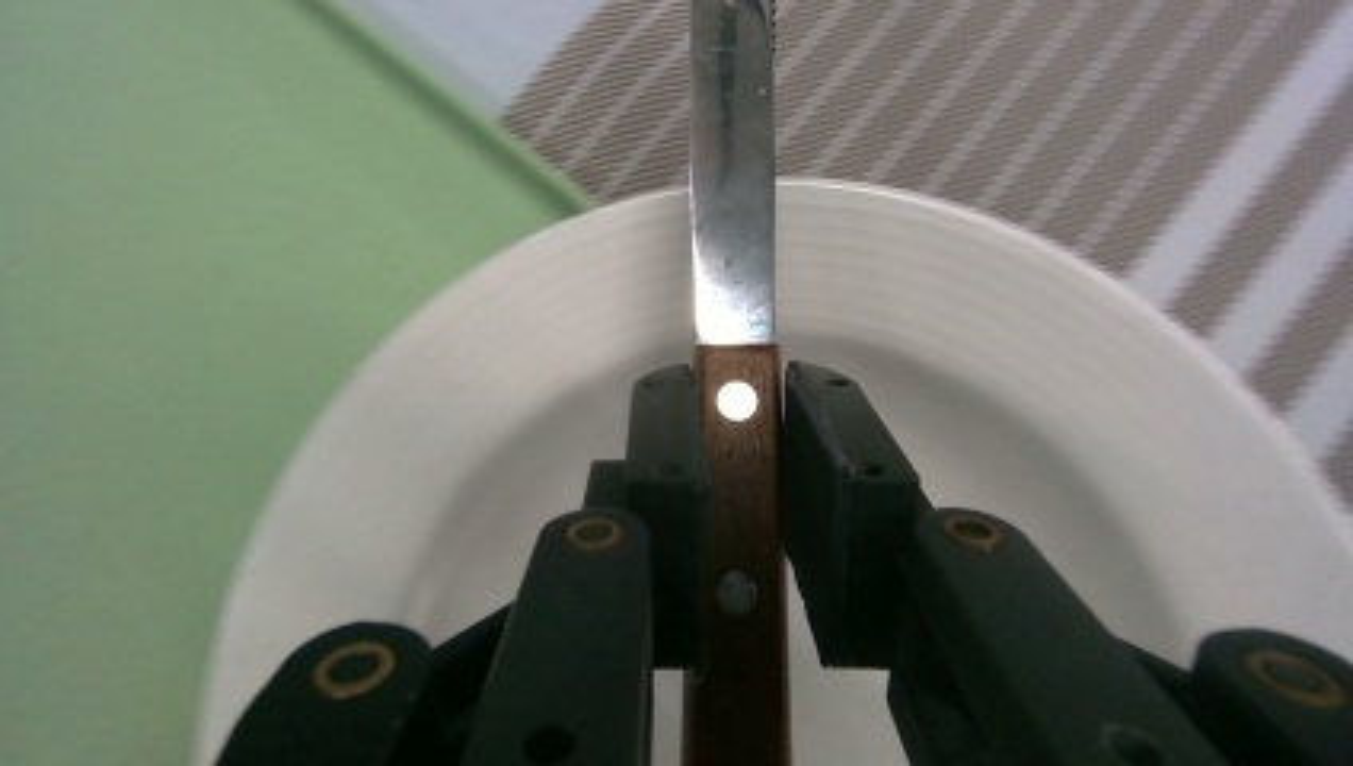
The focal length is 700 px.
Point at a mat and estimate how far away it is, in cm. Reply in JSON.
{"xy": [1022, 129], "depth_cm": 17.7}
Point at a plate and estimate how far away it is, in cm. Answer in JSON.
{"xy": [1054, 432], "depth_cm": 13.3}
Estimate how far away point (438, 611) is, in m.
0.146
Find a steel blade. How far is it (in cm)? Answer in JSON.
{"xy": [732, 193], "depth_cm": 9.6}
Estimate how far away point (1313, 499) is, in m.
0.120
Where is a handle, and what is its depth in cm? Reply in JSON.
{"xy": [735, 528], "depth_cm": 8.8}
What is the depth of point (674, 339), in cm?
14.4
